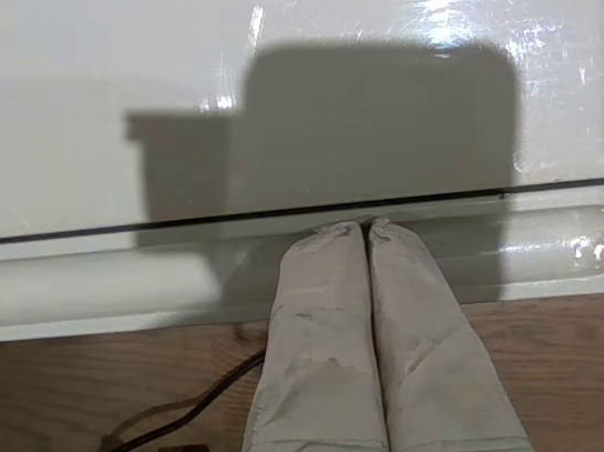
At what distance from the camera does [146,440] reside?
29.18 inches

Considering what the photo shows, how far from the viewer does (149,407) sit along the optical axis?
76.1cm

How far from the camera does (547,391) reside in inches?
27.99

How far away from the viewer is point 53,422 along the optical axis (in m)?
0.78

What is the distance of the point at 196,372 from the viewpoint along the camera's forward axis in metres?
0.75

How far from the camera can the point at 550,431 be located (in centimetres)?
71.6
